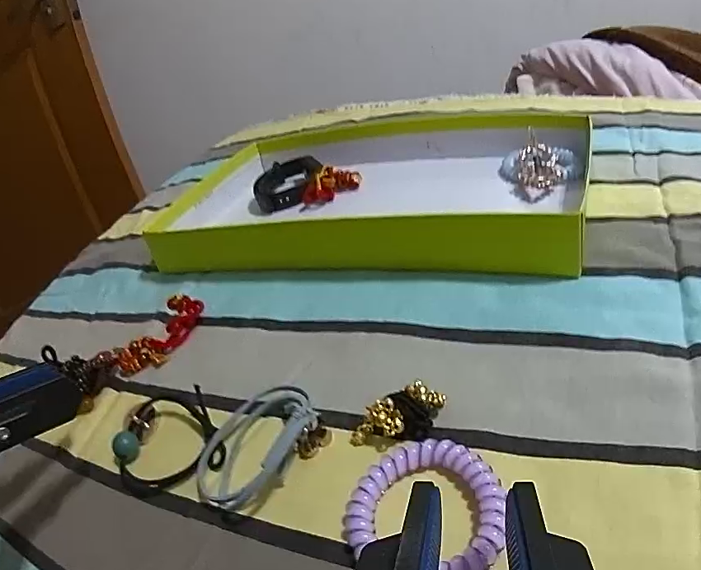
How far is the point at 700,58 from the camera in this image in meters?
0.519

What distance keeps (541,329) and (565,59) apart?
0.618 metres

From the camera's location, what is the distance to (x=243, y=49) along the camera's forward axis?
127.6 cm

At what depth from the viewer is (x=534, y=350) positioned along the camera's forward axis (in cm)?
19.1

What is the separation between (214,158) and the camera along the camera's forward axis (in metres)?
0.560

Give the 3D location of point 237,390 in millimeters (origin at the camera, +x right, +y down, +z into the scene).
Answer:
(-52, 46, 223)

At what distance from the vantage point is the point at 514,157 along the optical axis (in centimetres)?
32.5

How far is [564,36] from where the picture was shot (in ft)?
4.171

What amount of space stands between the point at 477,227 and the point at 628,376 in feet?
0.314

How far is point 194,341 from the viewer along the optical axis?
26.7 cm

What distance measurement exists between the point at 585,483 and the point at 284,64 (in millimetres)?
1379

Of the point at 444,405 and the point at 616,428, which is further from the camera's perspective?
the point at 444,405

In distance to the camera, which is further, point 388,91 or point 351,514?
point 388,91

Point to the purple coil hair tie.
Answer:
(489, 506)

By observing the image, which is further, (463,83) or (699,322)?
(463,83)

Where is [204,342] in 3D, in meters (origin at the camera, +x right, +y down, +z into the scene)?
(-0.078, 0.028, 0.262)

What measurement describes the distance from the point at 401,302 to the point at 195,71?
1.313 meters

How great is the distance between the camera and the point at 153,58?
126.3 centimetres
